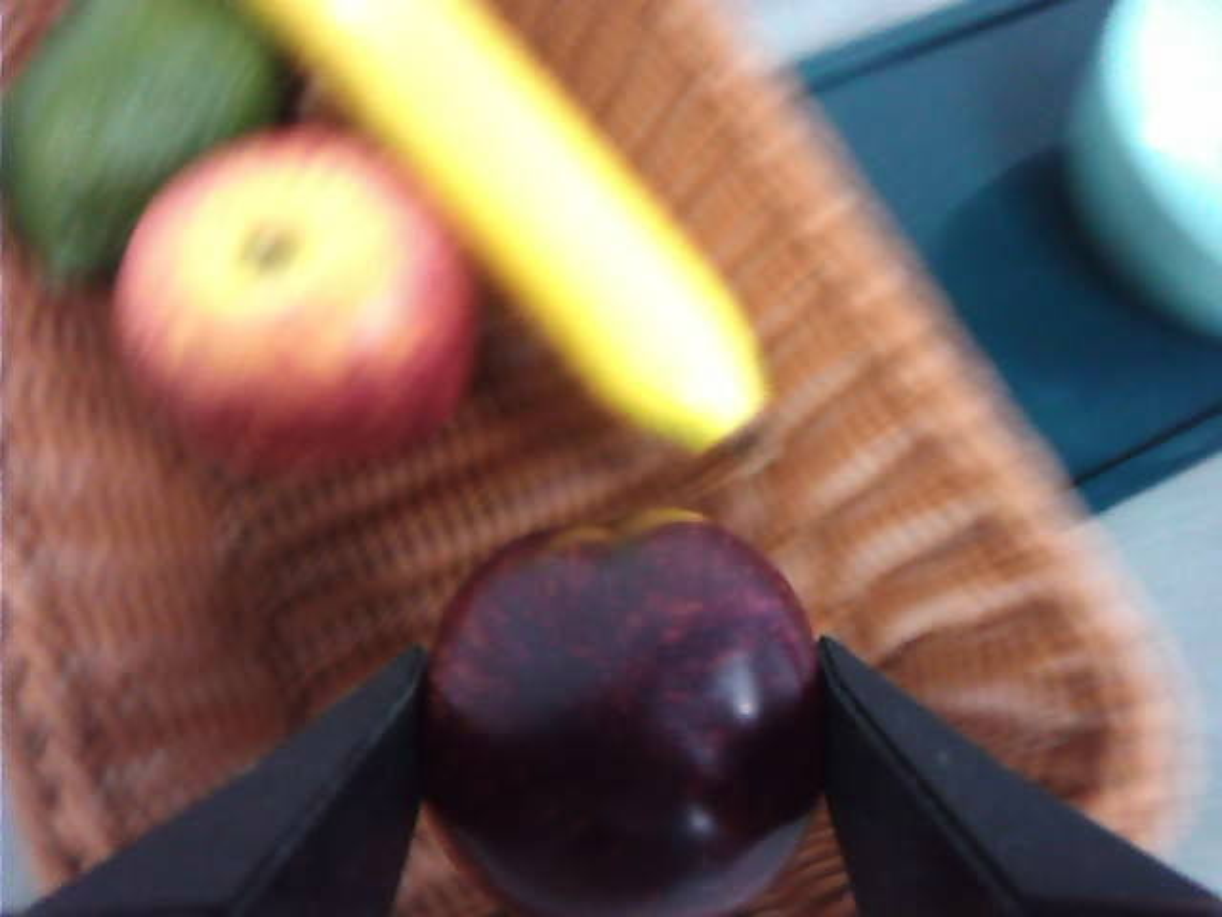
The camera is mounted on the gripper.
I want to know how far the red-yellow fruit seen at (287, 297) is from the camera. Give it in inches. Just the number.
6.4
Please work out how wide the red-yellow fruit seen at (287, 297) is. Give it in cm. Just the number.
6.9
